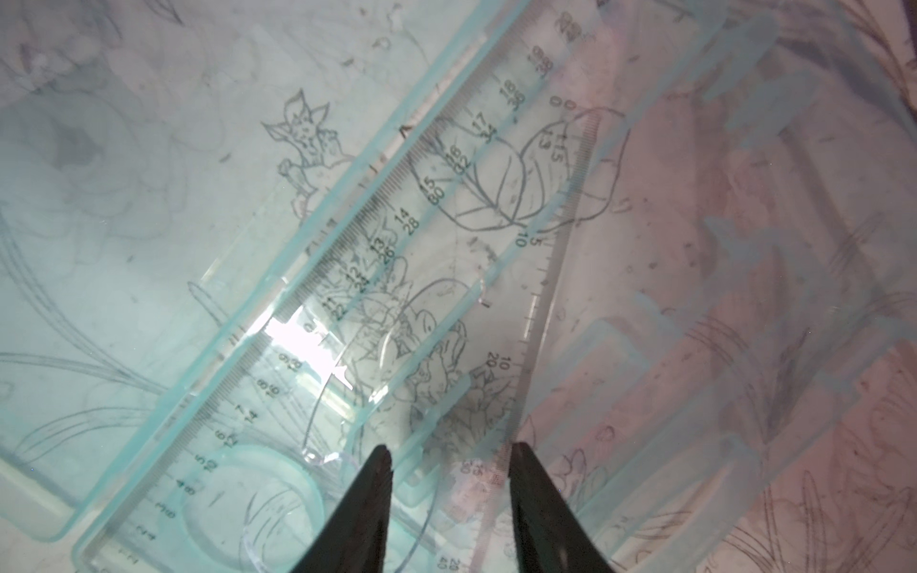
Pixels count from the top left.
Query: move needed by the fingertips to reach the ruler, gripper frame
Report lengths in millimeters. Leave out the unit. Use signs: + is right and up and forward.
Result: [-20, 25, 20]
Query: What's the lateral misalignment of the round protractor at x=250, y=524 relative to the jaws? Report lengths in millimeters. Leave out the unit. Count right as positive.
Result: -70
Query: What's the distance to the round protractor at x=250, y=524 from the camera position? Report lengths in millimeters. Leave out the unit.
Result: 111
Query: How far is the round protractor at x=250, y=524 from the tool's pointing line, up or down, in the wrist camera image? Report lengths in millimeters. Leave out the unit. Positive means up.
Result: -32
